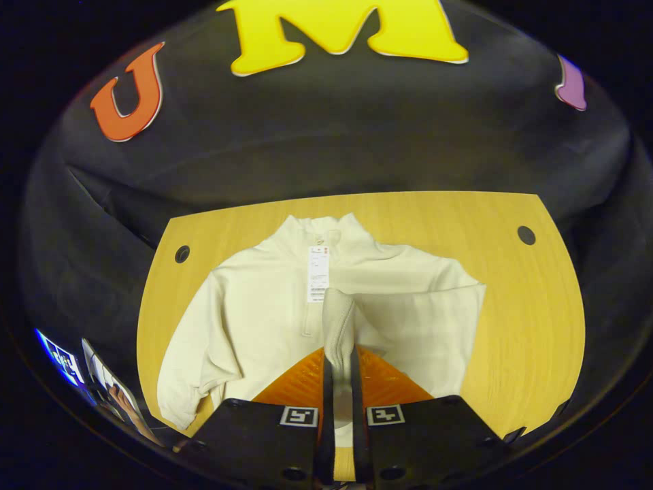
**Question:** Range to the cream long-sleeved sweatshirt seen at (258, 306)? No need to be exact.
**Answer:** about 0.36 metres

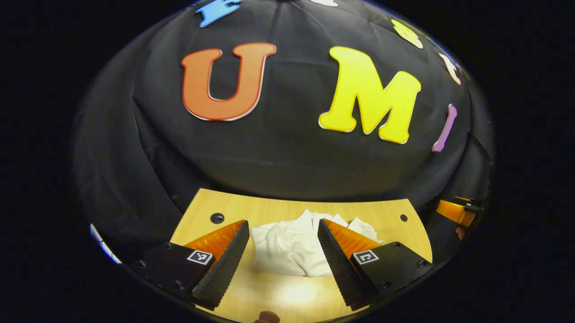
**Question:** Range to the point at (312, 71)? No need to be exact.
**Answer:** about 0.27 metres

